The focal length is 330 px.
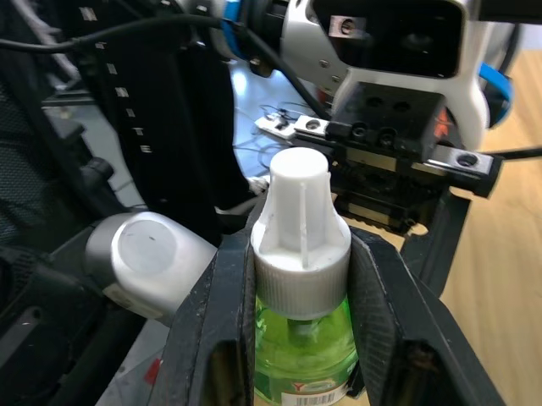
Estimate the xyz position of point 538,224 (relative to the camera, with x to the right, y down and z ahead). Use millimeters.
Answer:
(208, 18, 254)

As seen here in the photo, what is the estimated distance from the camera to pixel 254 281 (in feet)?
0.276

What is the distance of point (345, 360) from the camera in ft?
0.316

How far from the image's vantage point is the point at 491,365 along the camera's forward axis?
193 millimetres

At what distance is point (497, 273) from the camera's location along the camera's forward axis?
231mm

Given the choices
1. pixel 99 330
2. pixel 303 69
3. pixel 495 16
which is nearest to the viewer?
pixel 495 16

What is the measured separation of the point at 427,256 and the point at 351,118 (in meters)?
0.060

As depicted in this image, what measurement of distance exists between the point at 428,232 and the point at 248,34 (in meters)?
0.178

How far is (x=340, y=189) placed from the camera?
0.508ft

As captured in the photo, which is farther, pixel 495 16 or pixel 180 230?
pixel 180 230

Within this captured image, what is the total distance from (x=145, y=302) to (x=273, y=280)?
0.287 meters

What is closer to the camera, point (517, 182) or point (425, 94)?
point (425, 94)

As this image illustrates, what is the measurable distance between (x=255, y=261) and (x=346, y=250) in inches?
0.92

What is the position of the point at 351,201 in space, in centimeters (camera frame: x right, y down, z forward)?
(3.8, 0.0, 15.6)

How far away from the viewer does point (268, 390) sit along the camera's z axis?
0.331 feet

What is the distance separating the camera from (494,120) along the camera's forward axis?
16.1 centimetres

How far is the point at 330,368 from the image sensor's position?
9.6 centimetres

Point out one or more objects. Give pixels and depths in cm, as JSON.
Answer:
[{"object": "white ribbed cap", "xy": [299, 227], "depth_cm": 7.9}]
